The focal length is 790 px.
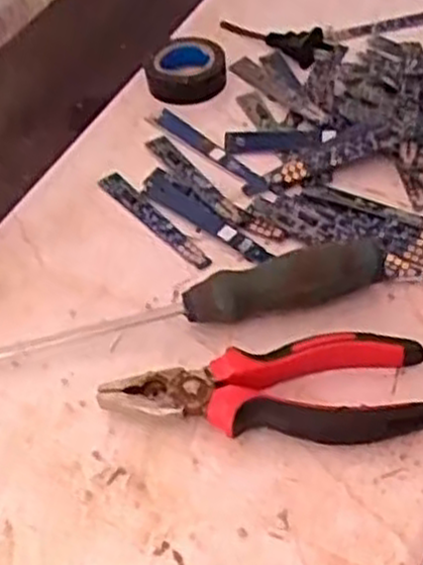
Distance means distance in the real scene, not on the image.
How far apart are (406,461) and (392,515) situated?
30 mm

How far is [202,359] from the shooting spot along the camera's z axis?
412 mm

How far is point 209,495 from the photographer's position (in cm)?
35.7

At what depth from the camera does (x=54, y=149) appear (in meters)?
0.560

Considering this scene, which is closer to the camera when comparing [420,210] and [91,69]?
[420,210]

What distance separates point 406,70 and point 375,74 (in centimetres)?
2.1

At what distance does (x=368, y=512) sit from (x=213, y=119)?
29.9cm

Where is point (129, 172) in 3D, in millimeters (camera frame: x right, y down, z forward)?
(-50, -67, 514)

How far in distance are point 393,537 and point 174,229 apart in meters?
0.224

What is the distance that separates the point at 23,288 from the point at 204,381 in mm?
132

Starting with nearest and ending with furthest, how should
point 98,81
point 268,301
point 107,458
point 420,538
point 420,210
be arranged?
1. point 420,538
2. point 107,458
3. point 268,301
4. point 420,210
5. point 98,81

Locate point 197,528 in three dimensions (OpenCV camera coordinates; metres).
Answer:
(-0.007, 0.111, 0.347)

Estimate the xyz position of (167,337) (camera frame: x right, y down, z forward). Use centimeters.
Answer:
(-2.3, 2.9, 42.2)

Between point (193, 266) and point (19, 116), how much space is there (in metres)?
0.205

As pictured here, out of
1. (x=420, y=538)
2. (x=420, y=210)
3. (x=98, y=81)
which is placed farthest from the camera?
(x=98, y=81)

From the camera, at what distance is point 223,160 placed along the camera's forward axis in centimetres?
51.5

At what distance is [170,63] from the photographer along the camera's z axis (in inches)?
22.09

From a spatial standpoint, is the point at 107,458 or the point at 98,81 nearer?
the point at 107,458

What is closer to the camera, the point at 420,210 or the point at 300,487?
the point at 300,487

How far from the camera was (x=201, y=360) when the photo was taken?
1.349ft

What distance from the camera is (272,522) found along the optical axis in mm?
346

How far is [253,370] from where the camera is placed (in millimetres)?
380

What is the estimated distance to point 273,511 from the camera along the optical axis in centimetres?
34.9
